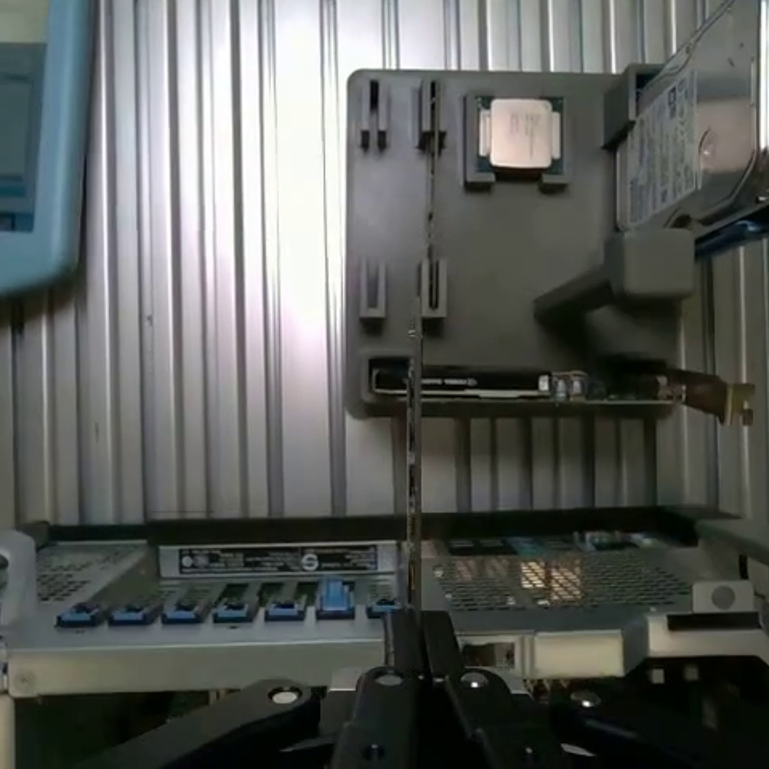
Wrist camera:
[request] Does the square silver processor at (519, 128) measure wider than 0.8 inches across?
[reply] Yes
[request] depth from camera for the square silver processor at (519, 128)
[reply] Approx. 380 millimetres
